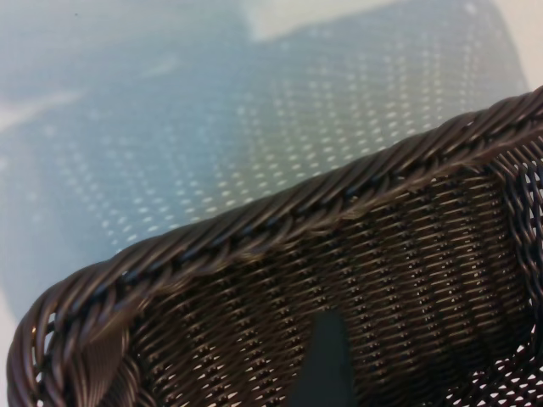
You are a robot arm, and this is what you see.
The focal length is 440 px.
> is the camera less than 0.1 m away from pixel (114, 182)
no
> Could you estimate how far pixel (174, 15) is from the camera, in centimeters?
25.2 cm
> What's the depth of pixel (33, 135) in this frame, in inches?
9.3 in
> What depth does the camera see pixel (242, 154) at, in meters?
0.266 m
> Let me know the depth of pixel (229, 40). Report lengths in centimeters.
26.0 cm
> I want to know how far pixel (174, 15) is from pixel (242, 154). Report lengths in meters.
0.088 m
